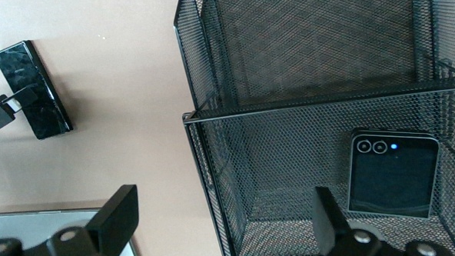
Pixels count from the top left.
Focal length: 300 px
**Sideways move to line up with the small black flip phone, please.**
Right 0.141 metres

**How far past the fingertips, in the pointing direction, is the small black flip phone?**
0.095 metres

